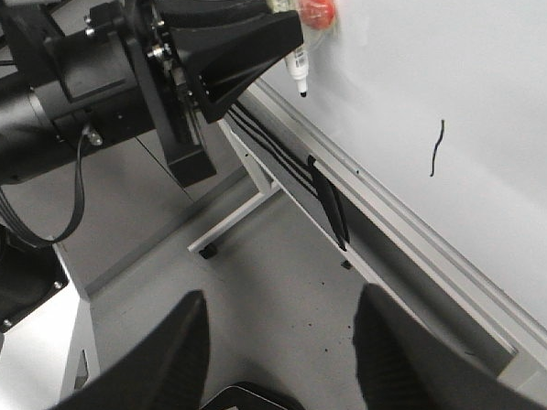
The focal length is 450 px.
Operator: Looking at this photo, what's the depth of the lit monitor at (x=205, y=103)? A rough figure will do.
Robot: The camera can't see the lit monitor from here.
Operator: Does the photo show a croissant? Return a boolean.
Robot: False
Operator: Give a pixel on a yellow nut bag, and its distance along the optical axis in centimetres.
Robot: I don't see any yellow nut bag in this image.
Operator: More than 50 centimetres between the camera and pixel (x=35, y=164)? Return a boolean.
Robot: False
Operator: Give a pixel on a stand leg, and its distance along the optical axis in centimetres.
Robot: (x=232, y=218), 138 centimetres
